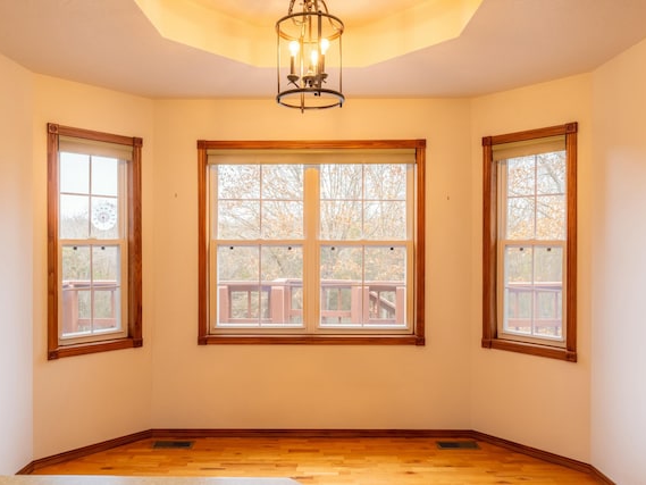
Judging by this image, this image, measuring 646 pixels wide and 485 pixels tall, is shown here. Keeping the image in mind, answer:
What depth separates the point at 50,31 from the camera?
110 inches

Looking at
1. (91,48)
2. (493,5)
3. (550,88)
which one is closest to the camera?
(493,5)

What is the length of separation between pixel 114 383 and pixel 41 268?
101 cm

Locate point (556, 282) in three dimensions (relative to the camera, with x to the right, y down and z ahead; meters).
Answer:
(1.66, 0.28, 3.74)

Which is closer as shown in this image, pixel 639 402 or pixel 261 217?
pixel 639 402

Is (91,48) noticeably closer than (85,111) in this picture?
Yes

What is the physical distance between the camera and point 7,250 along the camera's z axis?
3208mm

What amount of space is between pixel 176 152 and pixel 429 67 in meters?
1.99

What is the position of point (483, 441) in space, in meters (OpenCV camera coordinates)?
(1.23, 1.52, 4.02)

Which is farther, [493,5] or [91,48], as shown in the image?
[91,48]

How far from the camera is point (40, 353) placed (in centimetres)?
350

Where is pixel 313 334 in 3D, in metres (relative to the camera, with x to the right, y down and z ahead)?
(-0.07, 0.72, 4.12)

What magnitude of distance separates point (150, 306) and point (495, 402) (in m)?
2.75

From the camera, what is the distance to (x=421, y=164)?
4056 mm

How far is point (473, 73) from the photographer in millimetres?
3531

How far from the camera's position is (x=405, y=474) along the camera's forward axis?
3.47 metres

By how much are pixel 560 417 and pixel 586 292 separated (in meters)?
0.89

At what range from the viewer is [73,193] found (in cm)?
370

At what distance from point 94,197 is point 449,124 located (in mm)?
2729

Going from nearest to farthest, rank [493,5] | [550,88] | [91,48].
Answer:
[493,5] < [91,48] < [550,88]

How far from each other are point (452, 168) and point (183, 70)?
6.91ft

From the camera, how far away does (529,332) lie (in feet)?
12.7

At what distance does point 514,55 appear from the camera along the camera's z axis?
3203 mm
